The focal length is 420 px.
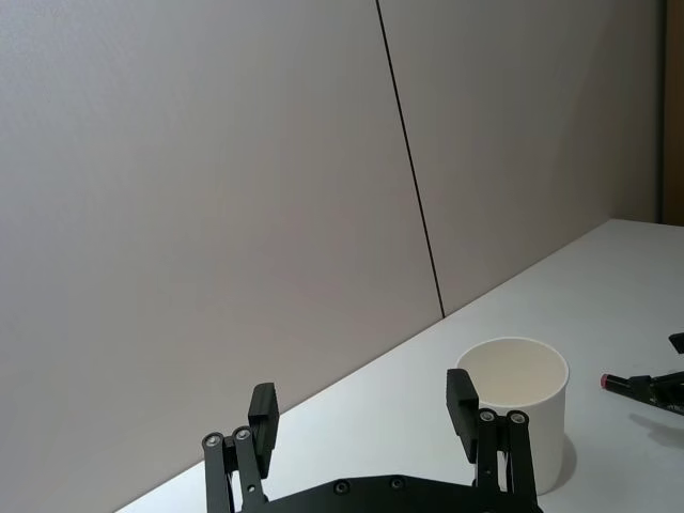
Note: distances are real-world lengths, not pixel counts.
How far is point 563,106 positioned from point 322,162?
16.95 inches

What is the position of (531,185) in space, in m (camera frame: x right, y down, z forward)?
(0.294, -0.101, 0.656)

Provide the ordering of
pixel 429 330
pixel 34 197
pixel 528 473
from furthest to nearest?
pixel 429 330 → pixel 34 197 → pixel 528 473

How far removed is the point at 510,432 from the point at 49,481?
44.7cm

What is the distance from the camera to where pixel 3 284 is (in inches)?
13.85

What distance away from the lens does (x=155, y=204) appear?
39.9 centimetres

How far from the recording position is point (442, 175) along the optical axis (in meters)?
0.566

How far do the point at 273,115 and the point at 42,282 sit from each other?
265 mm

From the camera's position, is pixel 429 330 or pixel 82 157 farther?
pixel 429 330

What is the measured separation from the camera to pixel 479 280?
639 millimetres

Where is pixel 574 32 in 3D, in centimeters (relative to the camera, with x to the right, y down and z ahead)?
(35.2, -33.2, 63.6)

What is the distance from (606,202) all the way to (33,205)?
0.853m

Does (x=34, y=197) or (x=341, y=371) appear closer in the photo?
(x=34, y=197)

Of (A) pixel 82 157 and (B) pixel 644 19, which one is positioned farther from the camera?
(B) pixel 644 19

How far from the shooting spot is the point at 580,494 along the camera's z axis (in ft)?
1.110

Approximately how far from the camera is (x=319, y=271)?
50.1cm

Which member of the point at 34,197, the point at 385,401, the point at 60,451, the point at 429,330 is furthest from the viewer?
the point at 429,330

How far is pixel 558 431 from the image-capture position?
1.049 feet

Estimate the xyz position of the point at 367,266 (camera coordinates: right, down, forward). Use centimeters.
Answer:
(3.0, 2.1, 53.3)

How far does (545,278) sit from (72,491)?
25.81 inches

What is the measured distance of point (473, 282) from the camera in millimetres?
634

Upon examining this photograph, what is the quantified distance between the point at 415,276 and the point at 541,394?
24.8cm

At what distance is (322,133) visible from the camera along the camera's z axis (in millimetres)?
469
